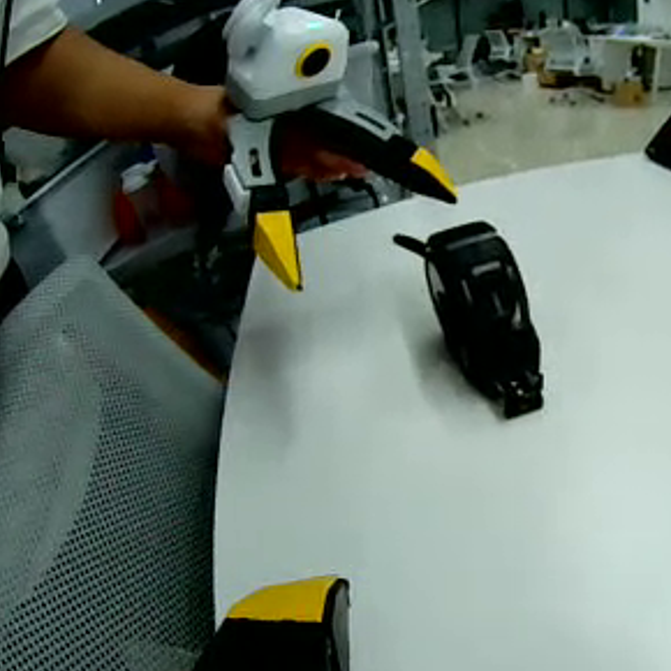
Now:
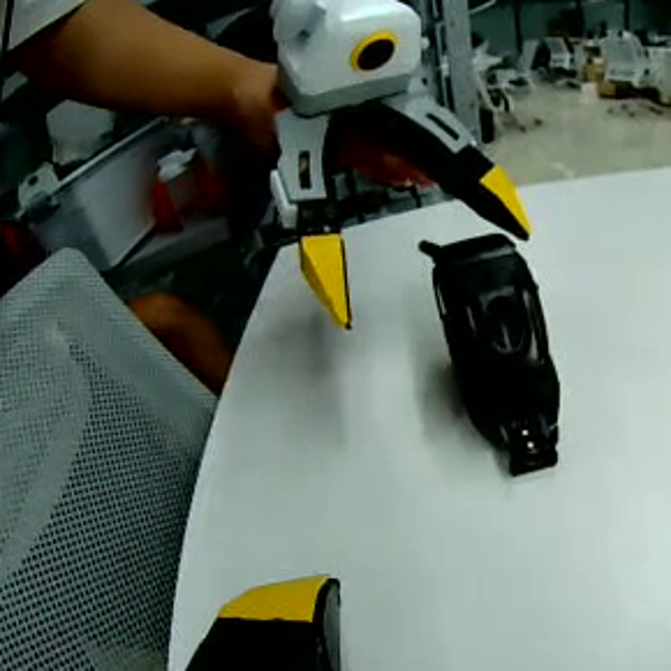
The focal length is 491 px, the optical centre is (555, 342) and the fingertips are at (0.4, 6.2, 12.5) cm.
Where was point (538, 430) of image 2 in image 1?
[525, 380]
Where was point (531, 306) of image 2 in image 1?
[513, 278]
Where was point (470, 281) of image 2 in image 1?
[462, 260]
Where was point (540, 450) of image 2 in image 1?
[528, 395]
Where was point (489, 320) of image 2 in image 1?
[482, 289]
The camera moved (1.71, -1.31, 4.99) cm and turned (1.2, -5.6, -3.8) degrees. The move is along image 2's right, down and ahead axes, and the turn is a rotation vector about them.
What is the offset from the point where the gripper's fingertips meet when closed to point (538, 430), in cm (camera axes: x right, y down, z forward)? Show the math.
Same point in image 1: (525, 380)
Lens distortion: small
With the camera's turn undone = (525, 380) rotated by (-1.2, 5.6, 3.8) degrees = (570, 390)
Shift in y = 390 − 430 = -40 px
Pixels from centre = 390 − 342 = 48 px
Depth = (focal length × move down − pixels from centre × move ahead) / shift = (491 × (-1.31) − 48 × 4.99) / (-40) = (-643.21 − 239.52) / (-40) = -882.73 / (-40) = 22.1 cm
Right of the camera = (x − centre x) × depth / focal length = (538 − 555) × 22.1 / 491 = -0.8 cm
Down from the camera = (y − centre y) × depth / focal length = (430 − 342) × 22.1 / 491 = 4.0 cm
Offset = (right, down, depth) − fingertips = (-0.8, 4.0, 22.1) − (0.4, 6.2, 12.5) = (-1.2, -2.2, 9.6) cm
Between the fingers? no
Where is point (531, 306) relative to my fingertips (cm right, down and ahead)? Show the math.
Same point in image 1: (513, 278)
Lens distortion: small
With the camera's turn undone = (513, 278) rotated by (-1.2, 5.6, 3.8) degrees = (565, 288)
Shift in x = 565 − 531 = 34 px
Pixels from centre = 565 − 555 = 10 px
Depth = (focal length × move right − pixels from centre × move ahead) / shift = (491 × 1.71 − 10 × 4.99) / 34 = (839.61 − 49.9) / 34 = 789.71 / 34 = 23.2 cm
Right of the camera = (x − centre x) × depth / focal length = (531 − 555) × 23.2 / 491 = -1.1 cm
Down from the camera = (y − centre y) × depth / focal length = (306 − 342) × 23.2 / 491 = -1.7 cm
Offset = (right, down, depth) − fingertips = (-1.1, -1.7, 23.2) − (0.4, 6.2, 12.5) = (-1.5, -7.9, 10.7) cm
Between the fingers? no
